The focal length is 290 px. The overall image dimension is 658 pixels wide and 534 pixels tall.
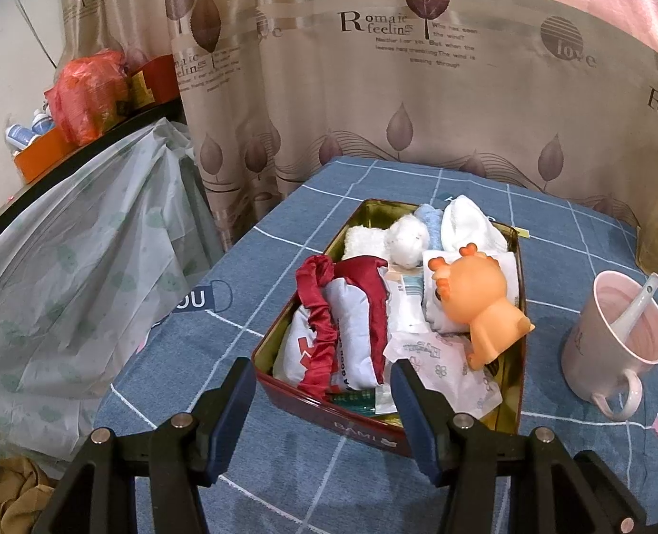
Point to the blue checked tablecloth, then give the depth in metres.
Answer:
[327, 493], 0.146 metres

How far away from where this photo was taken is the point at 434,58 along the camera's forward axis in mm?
358

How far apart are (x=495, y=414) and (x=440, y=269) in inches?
4.52

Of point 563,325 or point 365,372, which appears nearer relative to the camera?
point 365,372

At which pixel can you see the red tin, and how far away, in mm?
(366, 420), 143 mm

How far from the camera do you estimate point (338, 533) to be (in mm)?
124

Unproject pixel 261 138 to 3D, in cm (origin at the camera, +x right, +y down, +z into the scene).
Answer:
(-15.6, -30.6, 62.9)

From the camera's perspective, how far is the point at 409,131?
471mm

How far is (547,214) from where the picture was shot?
359 millimetres

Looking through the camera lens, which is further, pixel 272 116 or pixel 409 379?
pixel 272 116

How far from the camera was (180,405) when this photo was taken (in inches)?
7.87

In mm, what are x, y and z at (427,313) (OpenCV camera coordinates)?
(72, 33, 202)

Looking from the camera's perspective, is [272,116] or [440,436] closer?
[440,436]

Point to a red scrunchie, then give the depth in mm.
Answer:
(322,331), 195 mm

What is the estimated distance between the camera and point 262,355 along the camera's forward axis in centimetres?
19.1

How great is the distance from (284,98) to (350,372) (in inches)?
19.35

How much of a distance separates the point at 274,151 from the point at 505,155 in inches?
17.27

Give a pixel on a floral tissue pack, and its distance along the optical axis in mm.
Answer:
(441, 370), 159 mm

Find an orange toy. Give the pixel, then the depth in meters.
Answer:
(479, 303), 0.165 meters

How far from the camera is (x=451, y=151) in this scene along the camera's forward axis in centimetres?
46.0

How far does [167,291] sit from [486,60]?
781 mm

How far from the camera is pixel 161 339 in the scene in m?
0.247
